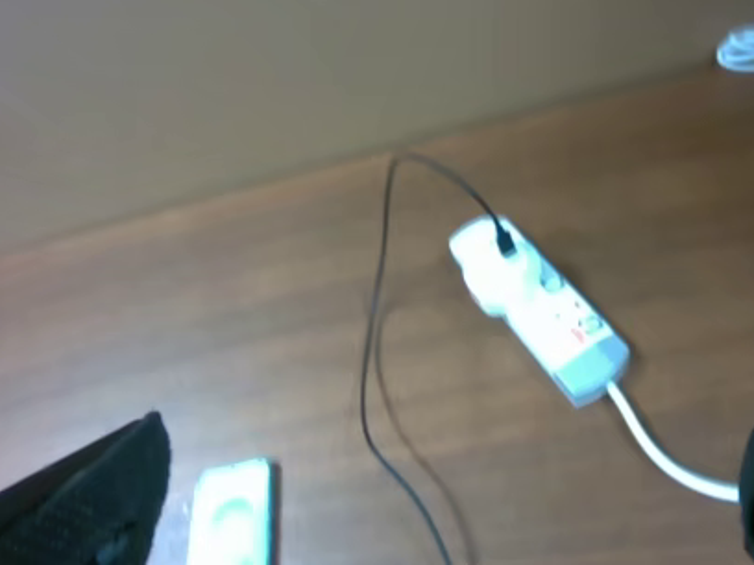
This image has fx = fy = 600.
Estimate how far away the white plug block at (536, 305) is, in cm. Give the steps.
Real size ~ 6.7 cm
Edges: (512, 329), (564, 279)
Size in pixels = sqrt((564 - 512)**2 + (329 - 279)**2) = 72 px
Distance = focal length * real size / size in pixels = 600 * 6.7 / 72 = 55.8 cm
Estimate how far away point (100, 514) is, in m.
0.078
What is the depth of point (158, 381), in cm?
61.1
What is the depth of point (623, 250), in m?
0.586
